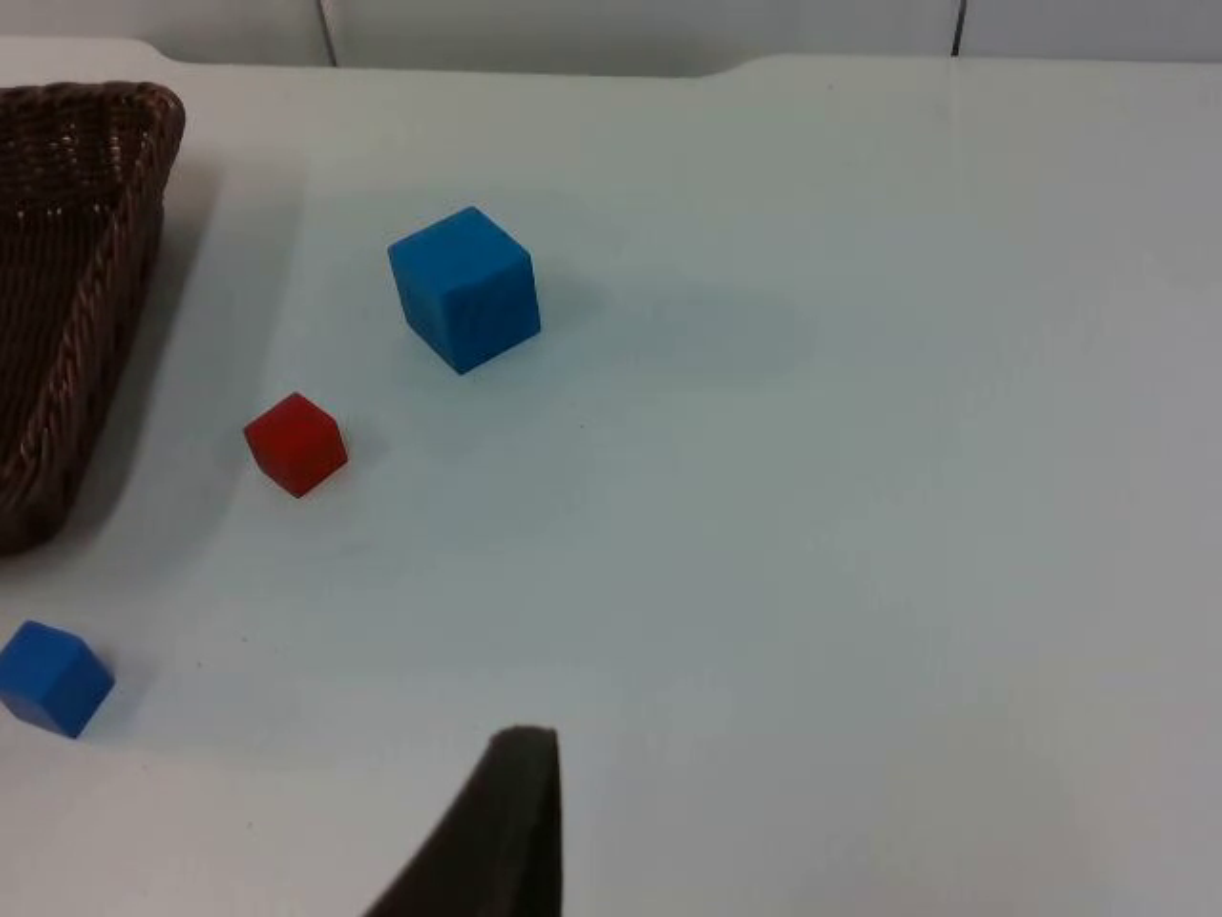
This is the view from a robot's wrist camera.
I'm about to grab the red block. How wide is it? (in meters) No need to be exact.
about 0.04 m
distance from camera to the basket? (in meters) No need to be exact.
about 0.63 m
